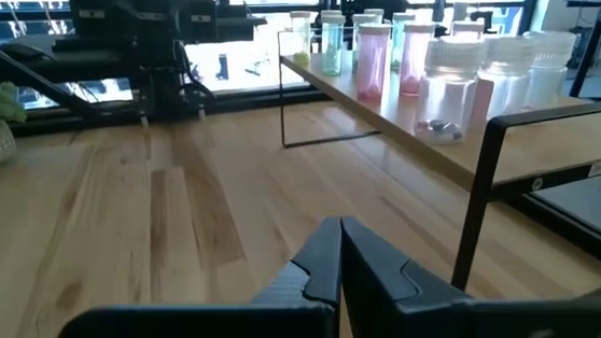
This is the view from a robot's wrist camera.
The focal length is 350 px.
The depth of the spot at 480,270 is 12.8 in.
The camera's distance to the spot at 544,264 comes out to 13.0 in.
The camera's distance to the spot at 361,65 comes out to 11.9 in.
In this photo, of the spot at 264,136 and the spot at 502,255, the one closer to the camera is the spot at 502,255.
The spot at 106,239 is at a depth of 14.6 in.
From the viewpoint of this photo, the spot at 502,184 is 7.2 in away.
